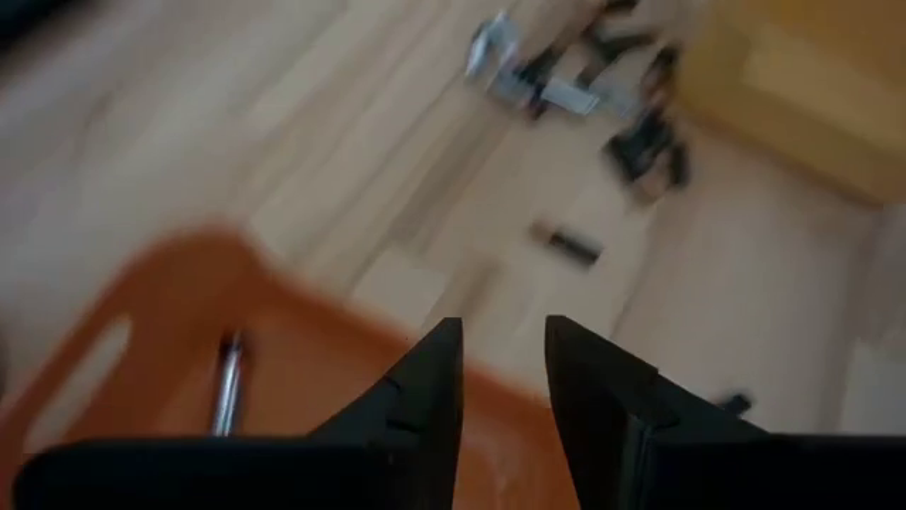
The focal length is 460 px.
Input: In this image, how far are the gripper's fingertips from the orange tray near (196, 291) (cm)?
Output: Roughly 14.1 cm.
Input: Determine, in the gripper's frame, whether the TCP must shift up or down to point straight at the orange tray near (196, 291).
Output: Down.
